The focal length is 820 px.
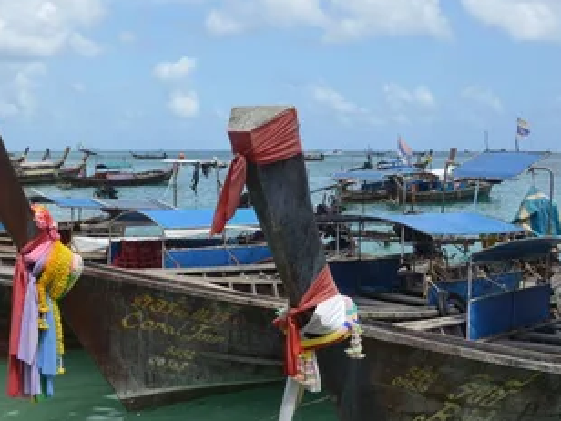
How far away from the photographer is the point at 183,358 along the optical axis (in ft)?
33.1

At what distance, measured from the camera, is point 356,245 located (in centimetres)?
1577

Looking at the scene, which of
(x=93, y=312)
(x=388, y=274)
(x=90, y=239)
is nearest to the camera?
(x=93, y=312)

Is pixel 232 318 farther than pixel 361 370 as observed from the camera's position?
Yes

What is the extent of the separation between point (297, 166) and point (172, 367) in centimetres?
519

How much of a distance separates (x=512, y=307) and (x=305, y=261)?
20.4ft

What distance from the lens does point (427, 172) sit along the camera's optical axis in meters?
46.0

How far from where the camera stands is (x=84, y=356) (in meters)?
12.5

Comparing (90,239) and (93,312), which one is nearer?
(93,312)

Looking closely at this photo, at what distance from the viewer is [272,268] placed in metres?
13.5

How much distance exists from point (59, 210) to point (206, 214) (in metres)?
26.8

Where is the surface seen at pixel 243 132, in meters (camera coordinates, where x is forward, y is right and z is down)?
(5.18, -0.24, -0.49)

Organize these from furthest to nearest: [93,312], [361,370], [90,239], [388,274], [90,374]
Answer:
[90,239] → [388,274] → [90,374] → [93,312] → [361,370]

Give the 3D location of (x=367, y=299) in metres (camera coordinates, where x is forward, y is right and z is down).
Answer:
(12.99, 1.35, 1.41)

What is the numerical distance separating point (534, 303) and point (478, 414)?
475cm

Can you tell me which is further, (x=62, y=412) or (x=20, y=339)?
(x=62, y=412)

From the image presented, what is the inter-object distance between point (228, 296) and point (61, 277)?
8.96 feet

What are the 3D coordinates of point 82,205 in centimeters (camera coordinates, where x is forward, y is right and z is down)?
(1959, -480, -13)

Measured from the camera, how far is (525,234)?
1485 centimetres

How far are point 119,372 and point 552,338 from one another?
229 inches

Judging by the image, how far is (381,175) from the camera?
104ft

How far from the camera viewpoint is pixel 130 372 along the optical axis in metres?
9.94

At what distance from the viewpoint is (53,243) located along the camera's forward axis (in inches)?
294
